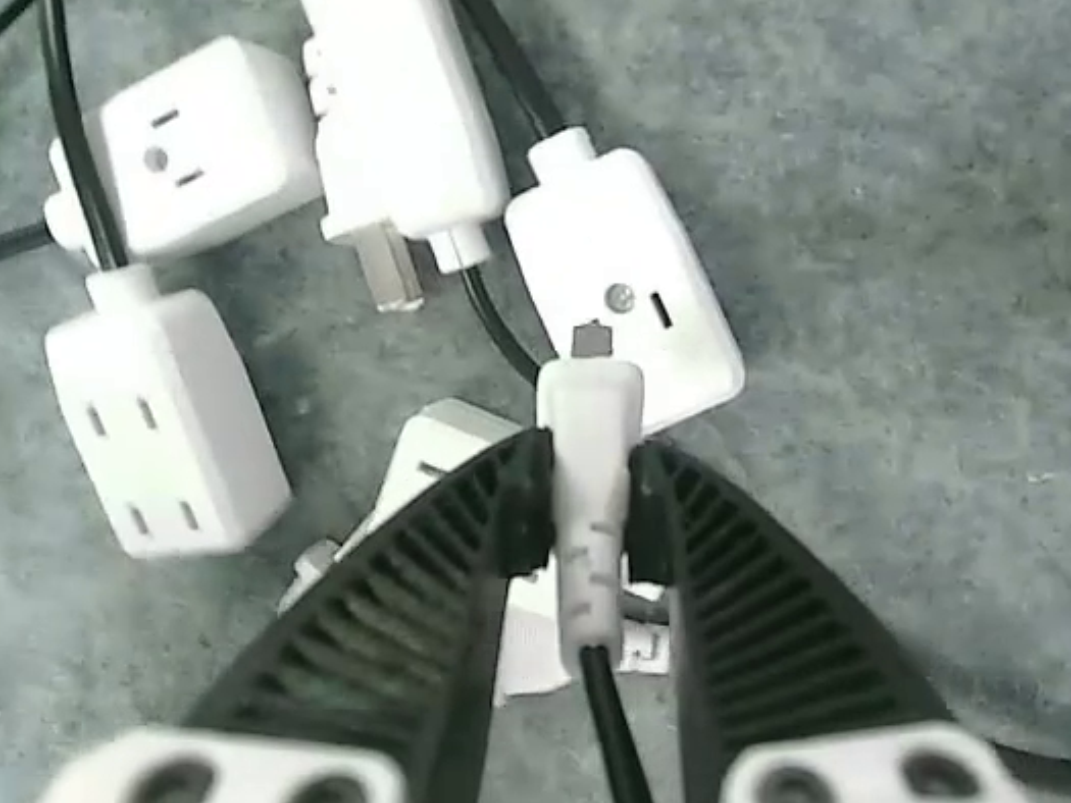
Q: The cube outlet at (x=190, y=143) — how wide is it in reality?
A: Roughly 46 millimetres.
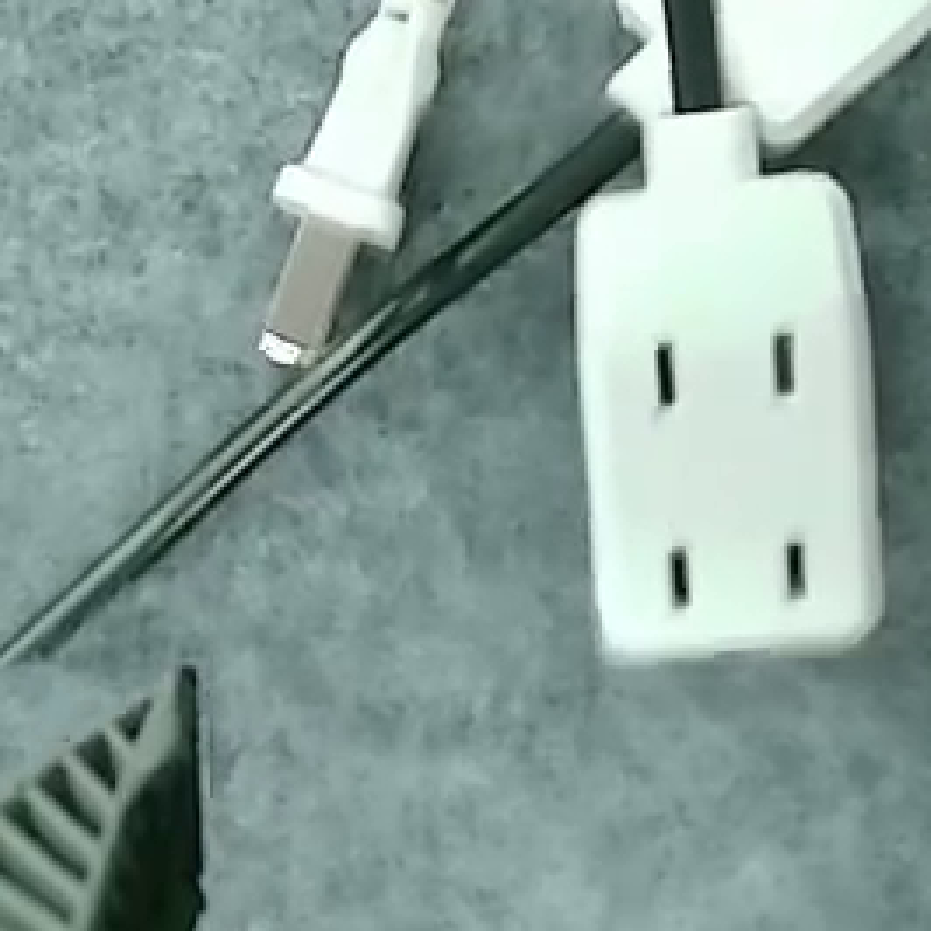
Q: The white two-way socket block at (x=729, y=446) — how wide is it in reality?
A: Roughly 30 millimetres.
